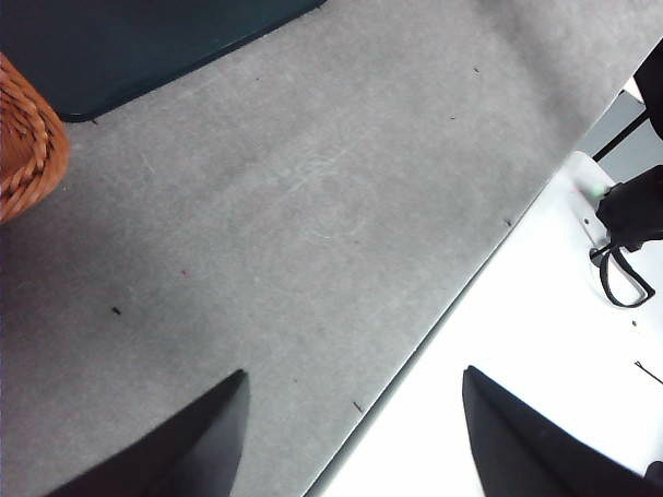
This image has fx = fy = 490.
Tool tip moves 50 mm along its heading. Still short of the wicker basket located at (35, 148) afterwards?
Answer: Yes
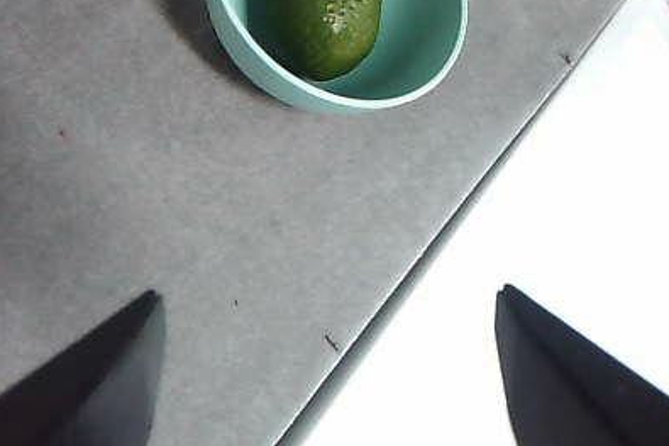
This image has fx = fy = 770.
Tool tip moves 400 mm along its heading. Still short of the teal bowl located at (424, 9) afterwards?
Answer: No
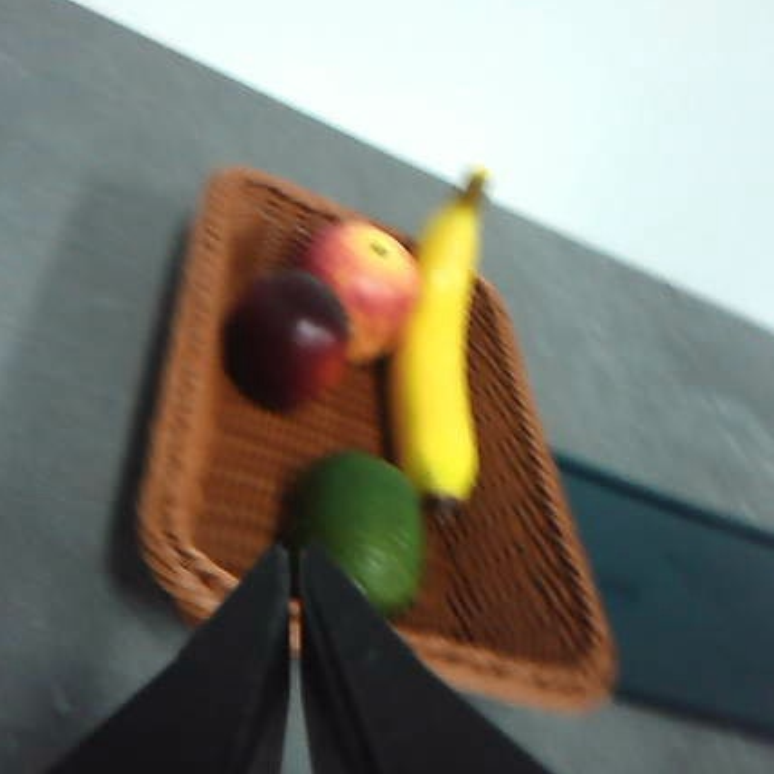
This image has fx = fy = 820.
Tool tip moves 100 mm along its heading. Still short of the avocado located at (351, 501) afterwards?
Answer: Yes
